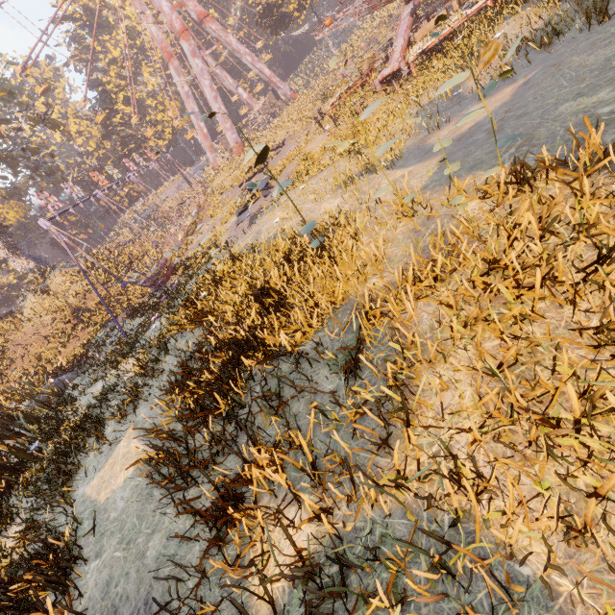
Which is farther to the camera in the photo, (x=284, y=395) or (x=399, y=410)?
(x=284, y=395)

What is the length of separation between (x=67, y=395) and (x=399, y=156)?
510 inches

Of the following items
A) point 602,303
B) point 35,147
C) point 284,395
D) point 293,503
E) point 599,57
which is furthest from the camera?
point 35,147

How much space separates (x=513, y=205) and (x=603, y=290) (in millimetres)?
1728

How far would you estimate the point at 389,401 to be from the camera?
2906mm

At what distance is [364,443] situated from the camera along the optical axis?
9.20ft

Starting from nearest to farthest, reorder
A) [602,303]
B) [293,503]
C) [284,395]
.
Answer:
1. [602,303]
2. [293,503]
3. [284,395]

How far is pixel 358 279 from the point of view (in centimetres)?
441

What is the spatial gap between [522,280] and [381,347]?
145 centimetres

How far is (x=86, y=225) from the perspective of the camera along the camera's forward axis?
5828 cm

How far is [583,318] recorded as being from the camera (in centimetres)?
233

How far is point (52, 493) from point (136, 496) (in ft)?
8.62

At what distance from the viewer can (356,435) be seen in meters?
2.90

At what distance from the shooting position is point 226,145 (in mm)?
46406

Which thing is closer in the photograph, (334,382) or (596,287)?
(596,287)

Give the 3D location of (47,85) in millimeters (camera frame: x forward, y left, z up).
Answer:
(34625, 29269, 25049)

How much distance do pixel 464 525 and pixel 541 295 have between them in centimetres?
176

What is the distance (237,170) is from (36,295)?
78.2 ft

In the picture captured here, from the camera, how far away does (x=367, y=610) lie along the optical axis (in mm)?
2066

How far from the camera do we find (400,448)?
101 inches

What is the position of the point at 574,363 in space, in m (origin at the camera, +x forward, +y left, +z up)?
(2.08, -1.80, -0.38)

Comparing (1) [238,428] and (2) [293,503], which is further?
(1) [238,428]

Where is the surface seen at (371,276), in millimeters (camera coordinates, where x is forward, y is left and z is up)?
(4410, -916, 448)
